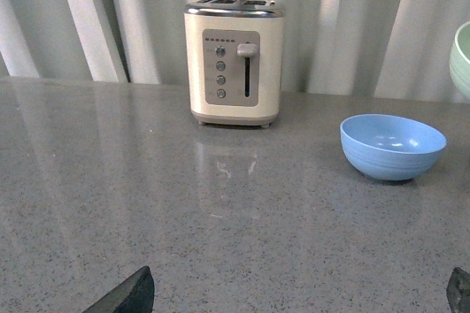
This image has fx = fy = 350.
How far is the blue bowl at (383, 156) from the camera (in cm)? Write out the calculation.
Actual size ≈ 11.5 cm
Edges: (342, 143), (440, 153)
Size in the image = √((440 - 342)² + (153 - 143)²) = 99 px
Distance from the camera = focal length · actual size / size in the image = 350 · 11.5 / 99 = 40.7 cm
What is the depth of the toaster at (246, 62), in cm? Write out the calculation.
Actual size ≈ 14.0 cm
Edges: (188, 59), (281, 64)
Size in the image = √((281 - 188)² + (64 - 59)²) = 93 px
Distance from the camera = focal length · actual size / size in the image = 350 · 14.0 / 93 = 52.7 cm
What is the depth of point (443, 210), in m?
0.40
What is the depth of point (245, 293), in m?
0.29
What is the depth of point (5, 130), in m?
0.57
